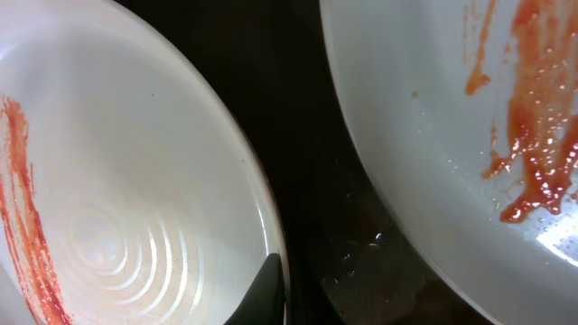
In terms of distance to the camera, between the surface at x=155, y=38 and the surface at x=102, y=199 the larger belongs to the surface at x=102, y=199.
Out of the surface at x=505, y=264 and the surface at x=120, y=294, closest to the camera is the surface at x=505, y=264.
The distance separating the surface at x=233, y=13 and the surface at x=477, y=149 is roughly 7.7 centimeters.
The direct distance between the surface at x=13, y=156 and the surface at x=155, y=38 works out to 9.0 centimeters.
